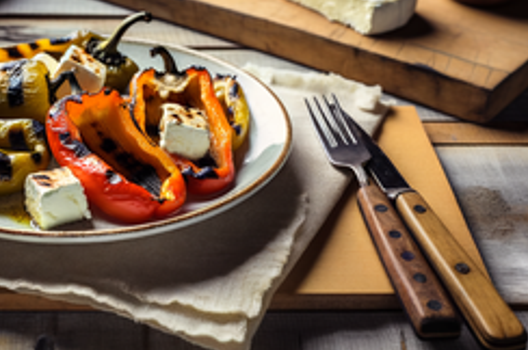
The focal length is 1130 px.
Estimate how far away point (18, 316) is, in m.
0.625
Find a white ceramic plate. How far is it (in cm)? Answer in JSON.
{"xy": [18, 219], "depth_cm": 65.2}
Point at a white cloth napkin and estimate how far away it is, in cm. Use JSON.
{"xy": [130, 271], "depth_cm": 62.8}
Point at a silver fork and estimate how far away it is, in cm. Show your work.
Location: (388, 230)
Opposite edges: (317, 98), (444, 335)
Apparent span = sqrt((444 - 317)^2 + (335 - 98)^2) = 269 px
Physical span: about 14.8 cm
Depth = focal length * physical span / apparent span = 1130 * 14.8 / 269 = 62.2 cm
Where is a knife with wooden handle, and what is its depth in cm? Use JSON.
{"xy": [451, 260], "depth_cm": 60.3}
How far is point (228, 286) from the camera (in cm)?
61.8
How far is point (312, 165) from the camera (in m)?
0.728
